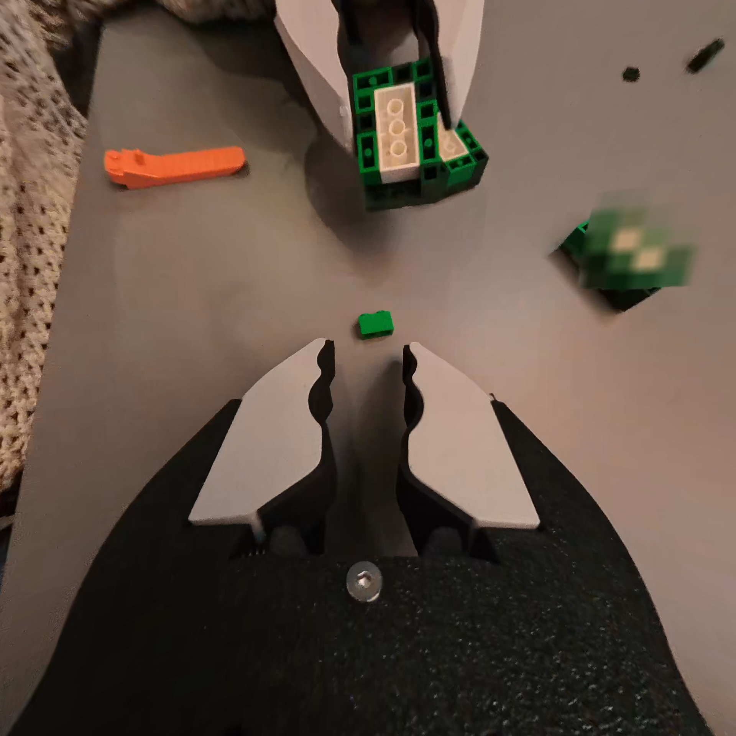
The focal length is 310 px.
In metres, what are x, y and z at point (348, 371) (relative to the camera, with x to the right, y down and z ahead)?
(-0.010, 0.002, 0.152)

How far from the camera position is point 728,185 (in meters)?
0.188

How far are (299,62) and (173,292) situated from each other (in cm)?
11.7

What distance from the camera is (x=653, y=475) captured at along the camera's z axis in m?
0.142

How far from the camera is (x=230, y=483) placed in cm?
6.9

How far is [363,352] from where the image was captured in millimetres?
154

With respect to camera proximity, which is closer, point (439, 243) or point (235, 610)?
point (235, 610)

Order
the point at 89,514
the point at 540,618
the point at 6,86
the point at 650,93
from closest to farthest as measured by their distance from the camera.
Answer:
the point at 540,618 < the point at 89,514 < the point at 6,86 < the point at 650,93

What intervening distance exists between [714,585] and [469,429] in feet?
0.485

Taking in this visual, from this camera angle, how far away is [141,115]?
19.0 centimetres

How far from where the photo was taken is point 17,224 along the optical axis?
0.499ft

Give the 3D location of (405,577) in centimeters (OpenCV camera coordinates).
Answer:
(0.6, 3.4, 5.0)

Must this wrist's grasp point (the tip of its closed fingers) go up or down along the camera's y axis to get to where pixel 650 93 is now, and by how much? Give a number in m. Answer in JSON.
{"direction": "up", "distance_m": 0.174}

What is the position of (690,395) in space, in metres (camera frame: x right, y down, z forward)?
(0.159, 0.014, 0.152)

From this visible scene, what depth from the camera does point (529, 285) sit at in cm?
16.7

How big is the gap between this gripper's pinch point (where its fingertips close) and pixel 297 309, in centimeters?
4.5

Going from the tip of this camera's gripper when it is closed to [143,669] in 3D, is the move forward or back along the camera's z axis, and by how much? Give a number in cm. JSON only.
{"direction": "back", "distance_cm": 10.3}

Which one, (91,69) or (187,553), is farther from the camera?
(91,69)

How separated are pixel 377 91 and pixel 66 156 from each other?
0.636 feet

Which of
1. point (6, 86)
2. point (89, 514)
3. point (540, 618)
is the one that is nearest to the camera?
point (540, 618)

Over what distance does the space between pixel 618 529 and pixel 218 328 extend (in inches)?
8.15

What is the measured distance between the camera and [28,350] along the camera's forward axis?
0.494 ft

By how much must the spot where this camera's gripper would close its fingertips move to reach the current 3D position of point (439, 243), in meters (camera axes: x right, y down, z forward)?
(0.039, -0.059, 0.029)

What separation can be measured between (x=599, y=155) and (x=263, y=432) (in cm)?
25.2

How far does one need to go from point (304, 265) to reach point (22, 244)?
5.48 inches

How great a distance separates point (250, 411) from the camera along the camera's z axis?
8.8 cm

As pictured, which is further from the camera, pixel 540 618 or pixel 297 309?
pixel 297 309
